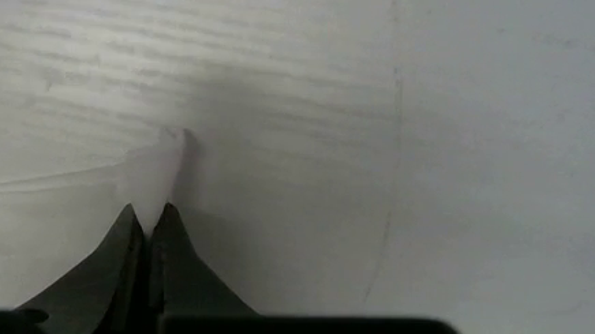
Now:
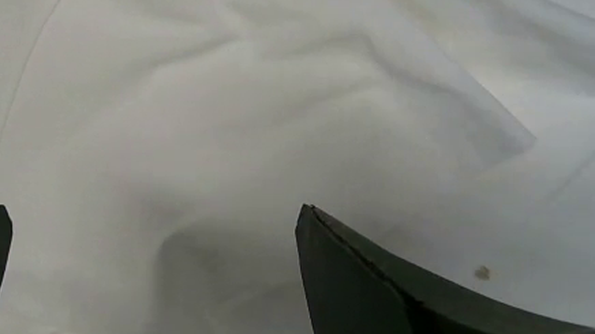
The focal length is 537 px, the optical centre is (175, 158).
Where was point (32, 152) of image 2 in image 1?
out of view
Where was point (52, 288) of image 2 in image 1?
out of view
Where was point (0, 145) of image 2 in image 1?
out of view
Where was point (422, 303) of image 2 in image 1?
on the gripper
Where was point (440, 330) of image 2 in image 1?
on the gripper
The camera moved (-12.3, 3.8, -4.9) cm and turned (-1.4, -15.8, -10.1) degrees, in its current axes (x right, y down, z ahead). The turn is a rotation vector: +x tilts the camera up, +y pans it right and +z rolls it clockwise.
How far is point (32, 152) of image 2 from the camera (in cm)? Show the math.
In image 1: out of view, so can't triangulate
Depth ≈ 27.9 cm
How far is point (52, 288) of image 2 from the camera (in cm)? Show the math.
In image 1: out of view, so can't triangulate
Depth ≈ 28.1 cm
